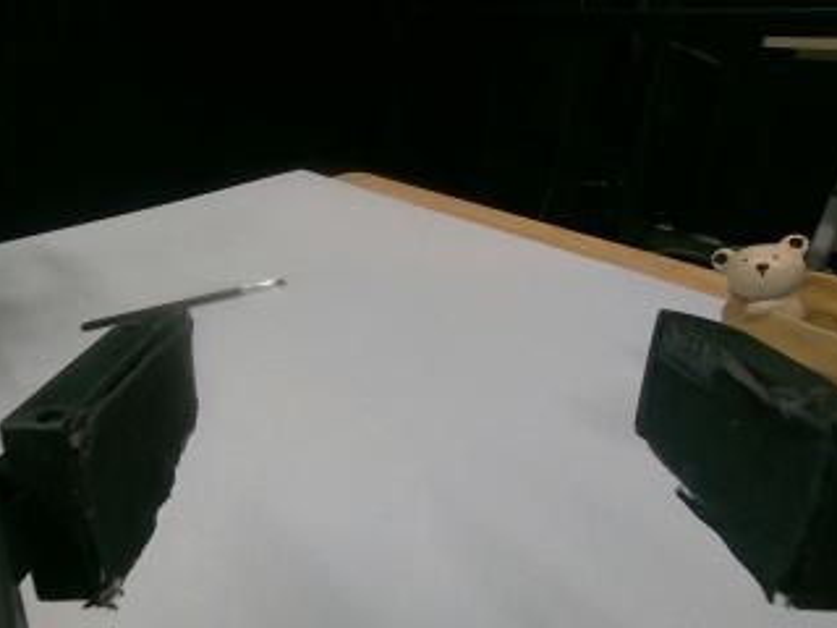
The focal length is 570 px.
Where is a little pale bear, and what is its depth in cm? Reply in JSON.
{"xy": [762, 268], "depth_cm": 24.1}
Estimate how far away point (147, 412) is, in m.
0.08
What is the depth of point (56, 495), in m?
0.07
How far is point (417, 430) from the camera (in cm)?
30.0
